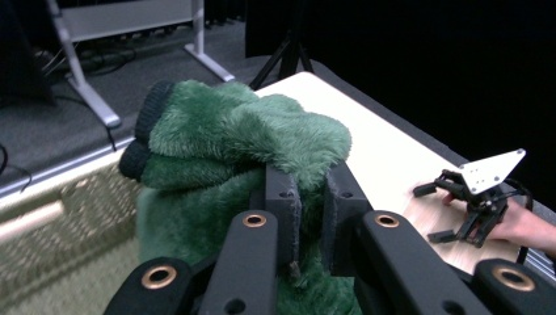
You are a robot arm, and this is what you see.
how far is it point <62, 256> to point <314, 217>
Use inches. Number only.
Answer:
15.8
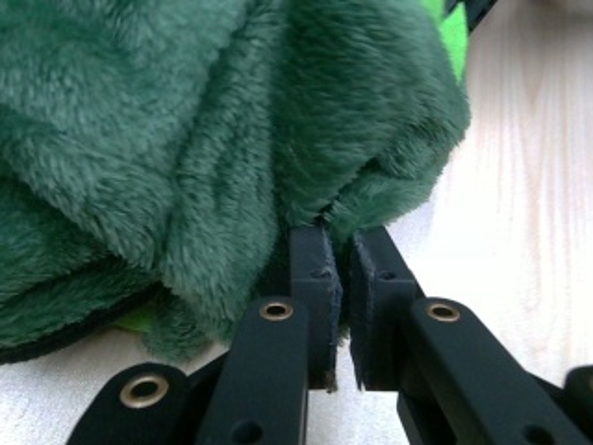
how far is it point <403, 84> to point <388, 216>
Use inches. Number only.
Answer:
1.2
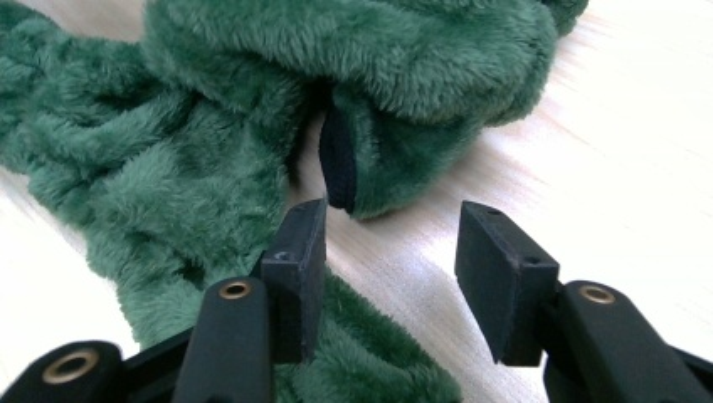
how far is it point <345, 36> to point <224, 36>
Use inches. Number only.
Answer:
1.4
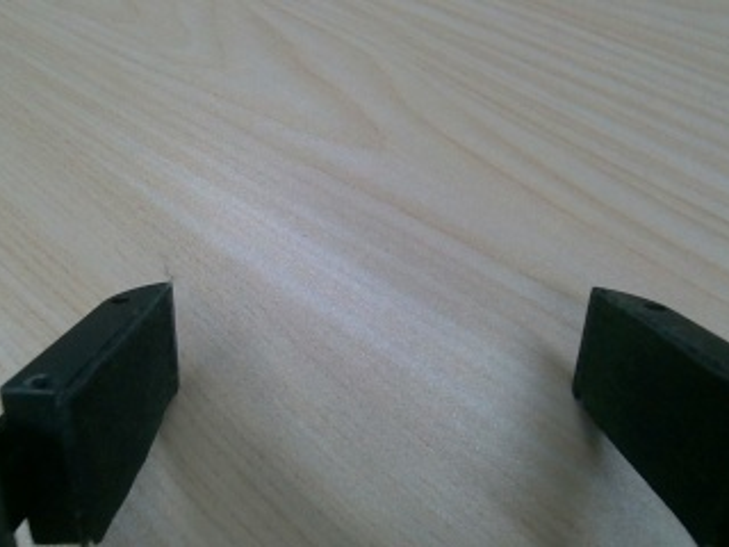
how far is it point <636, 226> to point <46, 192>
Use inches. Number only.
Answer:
5.8
